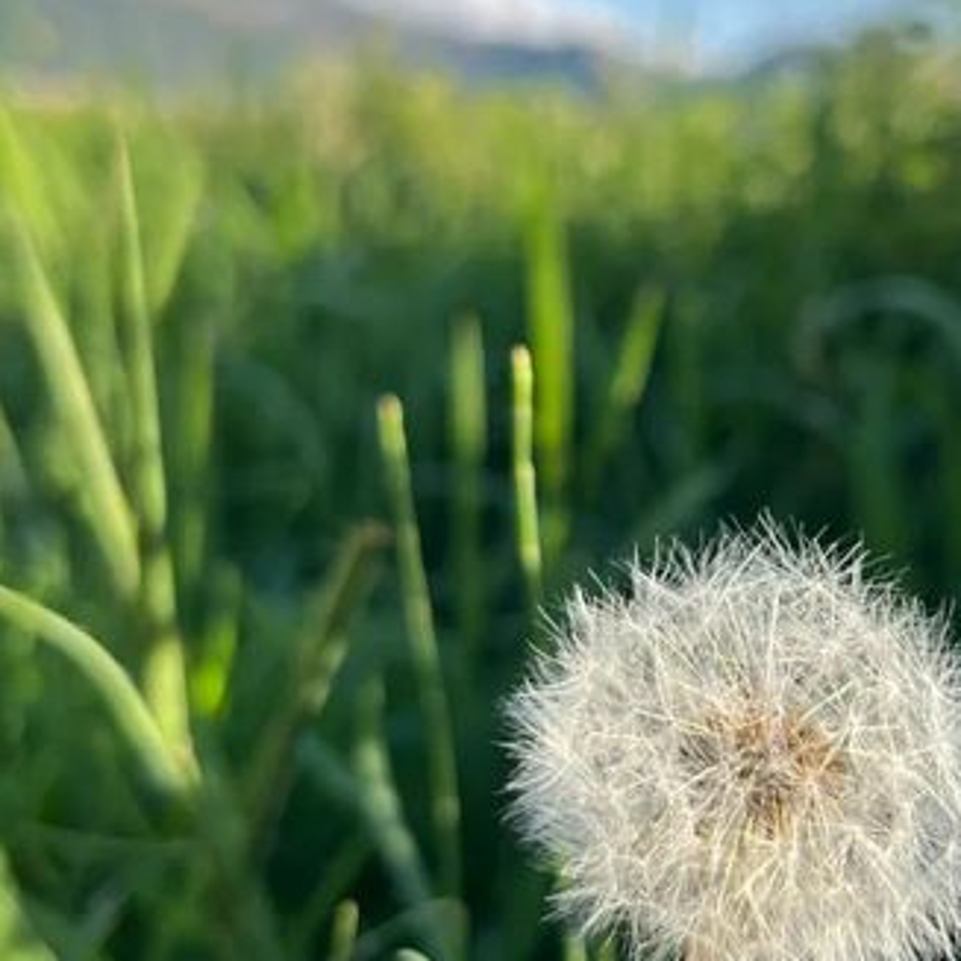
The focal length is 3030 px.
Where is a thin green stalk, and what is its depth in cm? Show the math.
Position in the image: (418, 639)
Edges: (389, 398), (454, 897)
Apparent span = sqrt((454 - 389)^2 + (897 - 398)^2) = 503 px
Actual span: about 6.5 cm
Depth = focal length * actual span / apparent span = 3030 * 6.5 / 503 = 39.2 cm
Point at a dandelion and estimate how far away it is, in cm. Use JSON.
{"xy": [750, 815], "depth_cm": 25.3}
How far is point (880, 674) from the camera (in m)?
0.26
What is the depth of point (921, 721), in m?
0.26
